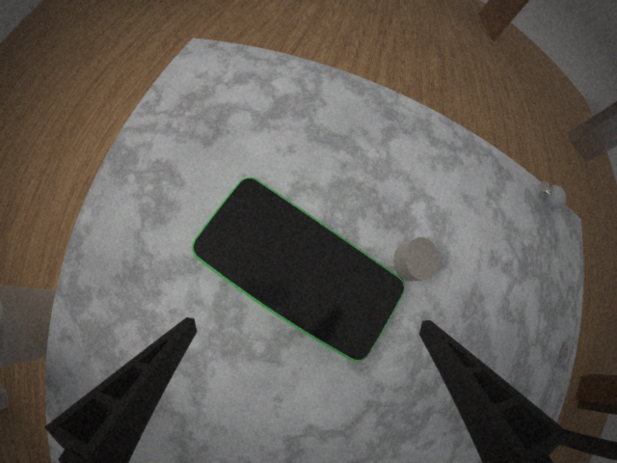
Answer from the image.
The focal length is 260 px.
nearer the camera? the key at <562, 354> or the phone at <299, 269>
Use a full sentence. Of the key at <562, 354> and the phone at <299, 269>, the lower depth value goes to the phone.
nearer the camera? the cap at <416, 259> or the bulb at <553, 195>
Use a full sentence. Of the cap at <416, 259> and the bulb at <553, 195>, the lower depth value goes to the cap.
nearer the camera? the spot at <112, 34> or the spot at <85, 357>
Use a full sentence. Of the spot at <112, 34> and the spot at <85, 357>, the lower depth value goes to the spot at <85, 357>.
